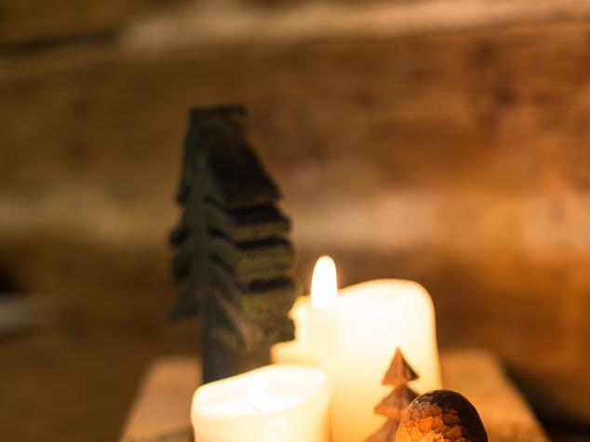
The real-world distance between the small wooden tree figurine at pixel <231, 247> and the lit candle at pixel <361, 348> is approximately 8 cm.
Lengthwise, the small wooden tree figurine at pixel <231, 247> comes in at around 13 cm.
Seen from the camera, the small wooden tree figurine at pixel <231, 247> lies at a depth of 78 cm.
